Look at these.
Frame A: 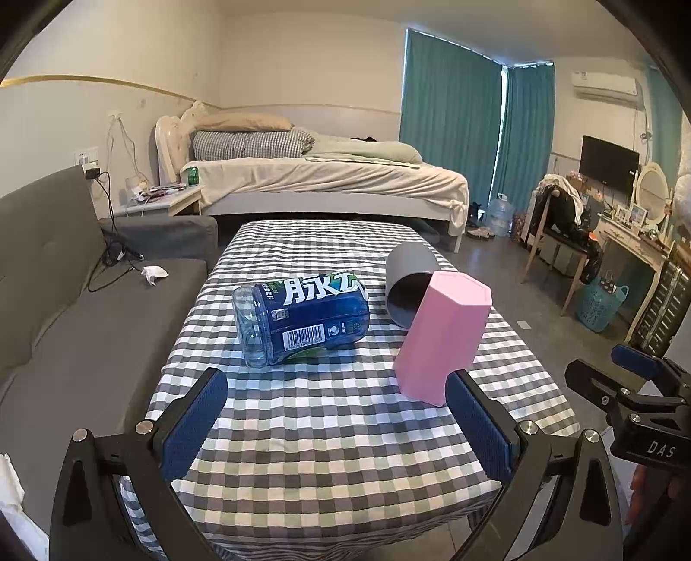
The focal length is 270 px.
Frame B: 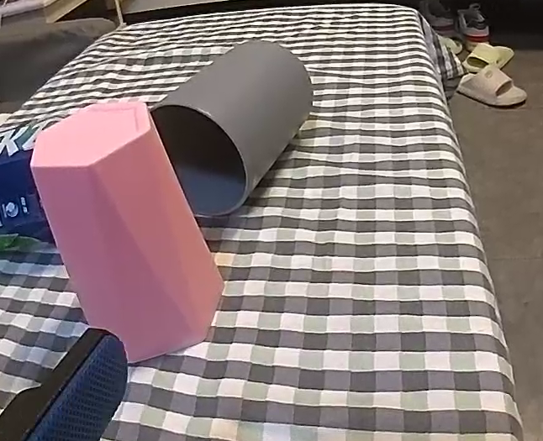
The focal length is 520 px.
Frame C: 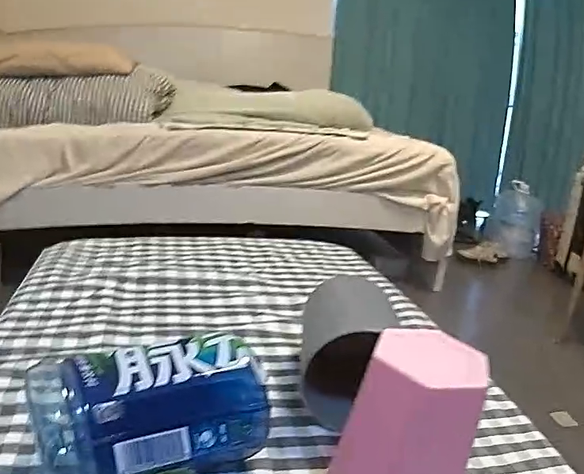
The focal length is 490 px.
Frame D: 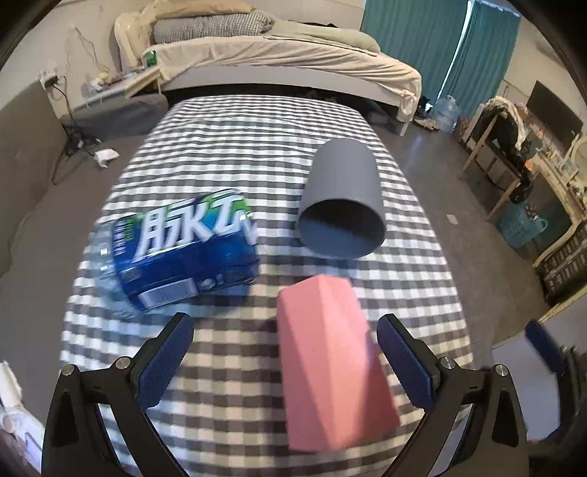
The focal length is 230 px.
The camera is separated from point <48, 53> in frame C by 1666 mm.
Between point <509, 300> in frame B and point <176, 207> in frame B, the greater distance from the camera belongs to point <509, 300> in frame B.
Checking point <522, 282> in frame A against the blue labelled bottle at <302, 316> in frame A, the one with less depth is the blue labelled bottle at <302, 316> in frame A.
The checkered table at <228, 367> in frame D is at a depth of 139 mm.
